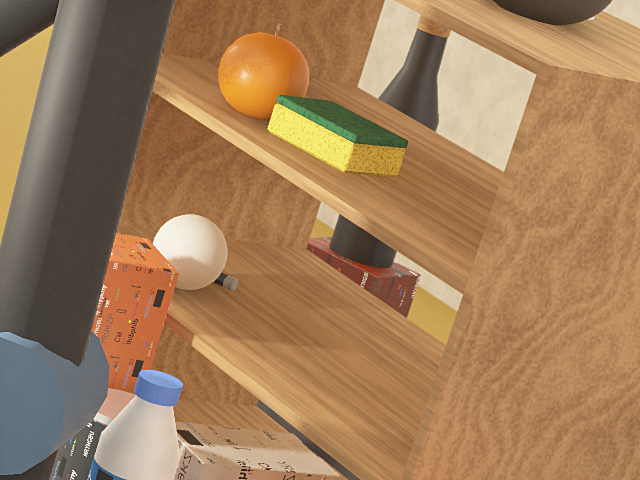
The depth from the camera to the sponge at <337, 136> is 1.79 m.
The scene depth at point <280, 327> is 1.91 m.
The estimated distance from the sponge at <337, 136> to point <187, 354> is 0.40 m.
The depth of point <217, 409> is 2.15 m.
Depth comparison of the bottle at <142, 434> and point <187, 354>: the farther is point <187, 354>.
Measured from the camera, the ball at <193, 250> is 1.89 m away.
